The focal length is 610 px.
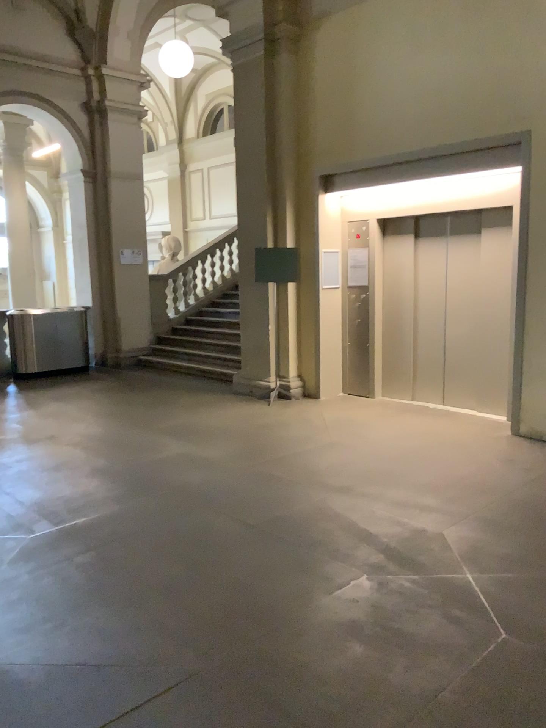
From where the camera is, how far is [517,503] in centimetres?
388

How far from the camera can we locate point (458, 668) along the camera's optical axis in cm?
233

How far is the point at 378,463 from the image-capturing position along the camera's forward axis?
4.72m

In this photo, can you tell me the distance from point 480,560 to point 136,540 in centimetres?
189

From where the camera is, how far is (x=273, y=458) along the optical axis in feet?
16.2

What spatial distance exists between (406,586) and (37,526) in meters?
2.20

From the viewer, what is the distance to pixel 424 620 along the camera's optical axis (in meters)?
2.65

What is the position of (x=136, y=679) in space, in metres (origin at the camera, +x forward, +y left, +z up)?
(2.30, 0.51, -1.23)

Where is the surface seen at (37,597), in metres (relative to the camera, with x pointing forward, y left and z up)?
(2.88, 1.11, -1.14)

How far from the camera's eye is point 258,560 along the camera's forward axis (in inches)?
127

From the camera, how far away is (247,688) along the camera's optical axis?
2246 mm

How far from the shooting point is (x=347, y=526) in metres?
3.63

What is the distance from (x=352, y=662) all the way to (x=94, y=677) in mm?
1000

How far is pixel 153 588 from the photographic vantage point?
294 centimetres

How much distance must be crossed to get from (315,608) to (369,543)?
74cm

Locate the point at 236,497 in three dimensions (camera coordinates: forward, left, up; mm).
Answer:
(4113, 243, -961)
